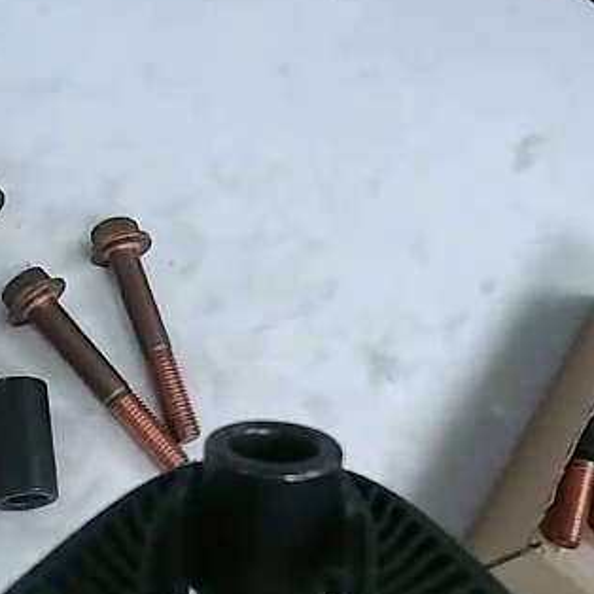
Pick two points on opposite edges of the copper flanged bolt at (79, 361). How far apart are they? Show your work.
Actual span ≈ 5.8 cm
Edges: (18, 274), (136, 443)
Apparent span = √((136 - 18)² + (443 - 274)²) = 206 px
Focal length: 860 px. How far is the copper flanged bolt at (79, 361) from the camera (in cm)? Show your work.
Distance from the camera = focal length · actual span / apparent span = 860 · 5.8 / 206 = 24.2 cm
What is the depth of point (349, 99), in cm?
32.7
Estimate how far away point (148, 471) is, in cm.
24.0
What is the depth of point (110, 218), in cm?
26.0
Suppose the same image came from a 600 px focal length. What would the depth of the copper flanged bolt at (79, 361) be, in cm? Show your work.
Distance from the camera = focal length · actual span / apparent span = 600 · 5.8 / 206 = 16.9 cm
